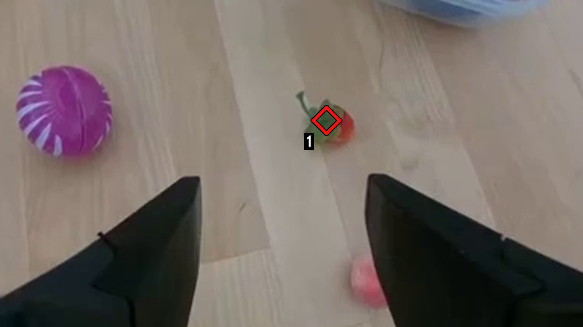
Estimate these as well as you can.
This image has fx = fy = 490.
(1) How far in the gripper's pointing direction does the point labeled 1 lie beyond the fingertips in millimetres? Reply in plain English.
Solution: 191 millimeters more.
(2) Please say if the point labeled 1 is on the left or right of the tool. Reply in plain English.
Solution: Right, I think.
